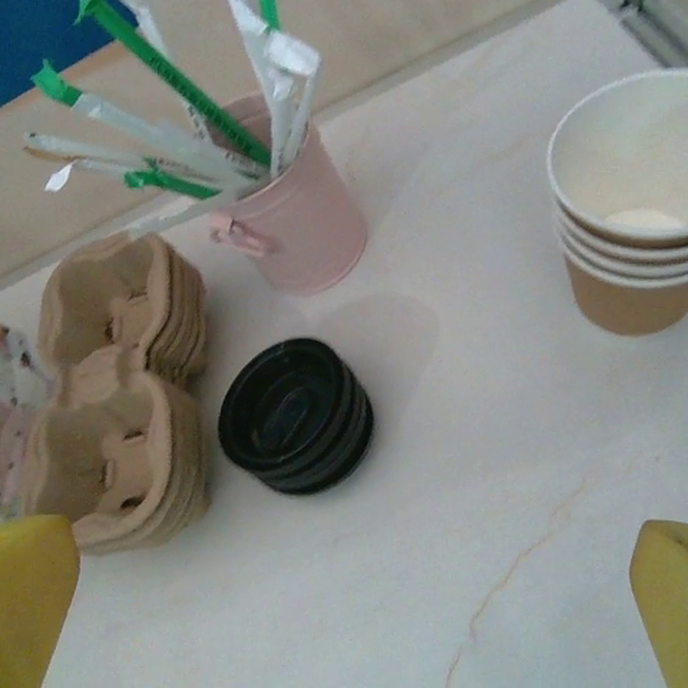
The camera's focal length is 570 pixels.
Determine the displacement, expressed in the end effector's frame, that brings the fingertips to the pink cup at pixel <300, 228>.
1.4in to the left, 1.0in down, 11.6in forward
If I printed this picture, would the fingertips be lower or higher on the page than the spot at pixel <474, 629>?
higher
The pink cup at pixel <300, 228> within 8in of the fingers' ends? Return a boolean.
false
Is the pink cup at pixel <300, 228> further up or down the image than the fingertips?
up
